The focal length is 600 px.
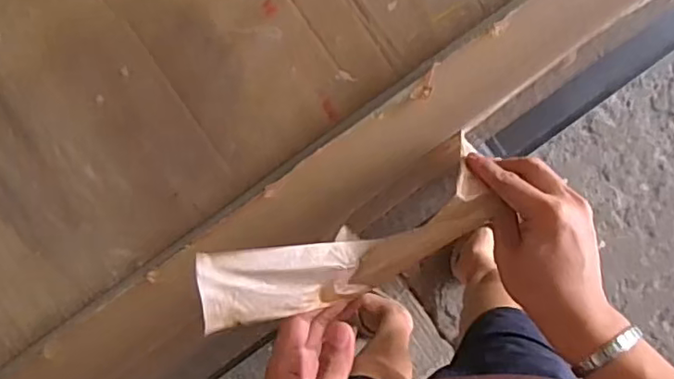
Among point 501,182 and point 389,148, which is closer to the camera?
point 501,182

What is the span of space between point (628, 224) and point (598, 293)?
102.1 centimetres

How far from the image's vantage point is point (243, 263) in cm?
38.8

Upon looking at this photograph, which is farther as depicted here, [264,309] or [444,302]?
[444,302]

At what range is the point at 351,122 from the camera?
0.516 m

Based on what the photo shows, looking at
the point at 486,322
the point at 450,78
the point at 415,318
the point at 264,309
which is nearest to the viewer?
the point at 264,309

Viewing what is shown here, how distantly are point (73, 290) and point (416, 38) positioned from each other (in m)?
0.396

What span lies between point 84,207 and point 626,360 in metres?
0.460

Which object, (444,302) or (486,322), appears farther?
(444,302)

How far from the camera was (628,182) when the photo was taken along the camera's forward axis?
1317 mm

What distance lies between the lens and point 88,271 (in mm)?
556

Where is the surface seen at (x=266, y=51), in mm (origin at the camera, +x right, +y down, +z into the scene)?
(-66, -128, 552)

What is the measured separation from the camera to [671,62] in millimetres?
1311

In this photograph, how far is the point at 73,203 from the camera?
0.548 m

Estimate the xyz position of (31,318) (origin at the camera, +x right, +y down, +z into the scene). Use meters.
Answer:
(-0.284, 0.120, 0.553)

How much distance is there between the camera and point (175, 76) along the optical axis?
0.552m

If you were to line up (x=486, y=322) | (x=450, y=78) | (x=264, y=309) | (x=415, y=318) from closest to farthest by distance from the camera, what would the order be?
(x=264, y=309) < (x=450, y=78) < (x=486, y=322) < (x=415, y=318)

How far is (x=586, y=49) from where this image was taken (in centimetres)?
52.8

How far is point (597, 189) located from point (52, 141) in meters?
1.154

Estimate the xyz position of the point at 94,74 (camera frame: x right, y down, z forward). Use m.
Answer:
(-0.224, -0.106, 0.549)

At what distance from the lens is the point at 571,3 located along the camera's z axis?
1.686 ft

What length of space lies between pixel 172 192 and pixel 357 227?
17.8 centimetres

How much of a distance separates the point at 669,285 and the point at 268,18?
1.179 m
